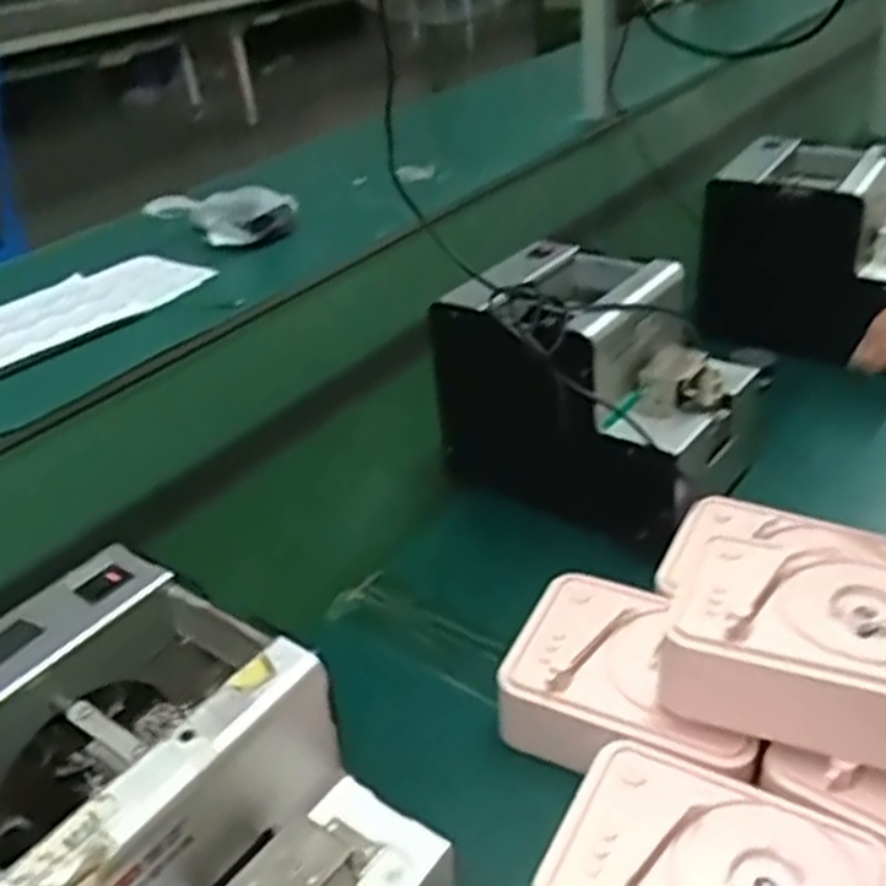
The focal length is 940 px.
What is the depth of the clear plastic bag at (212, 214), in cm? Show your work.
Edges: (141, 213), (291, 195)
Physical size ≈ 19.4 cm
Apparent size = √((291 − 141)² + (213 − 195)²) = 151 px
Depth = focal length × physical size / apparent size = 940 × 19.4 / 151 = 120.8 cm
